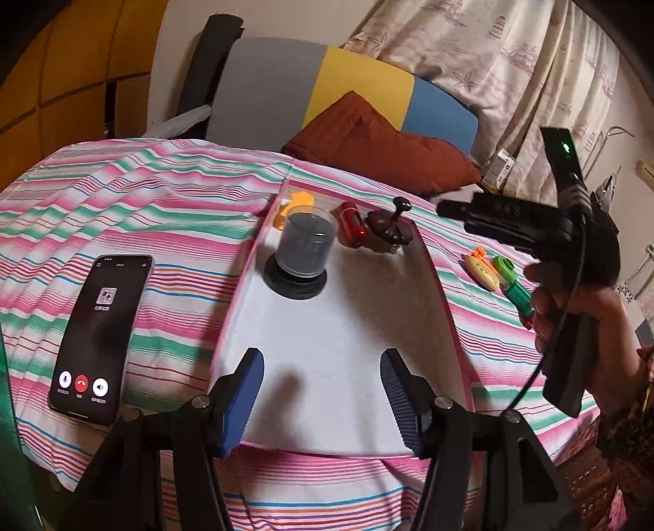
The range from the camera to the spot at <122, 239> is 20.1 cm.
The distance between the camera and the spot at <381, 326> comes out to 22.4 cm.
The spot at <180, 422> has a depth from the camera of 6.2 cm.
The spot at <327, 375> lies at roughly 17.7 cm from the camera.
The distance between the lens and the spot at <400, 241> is 28.5 cm.
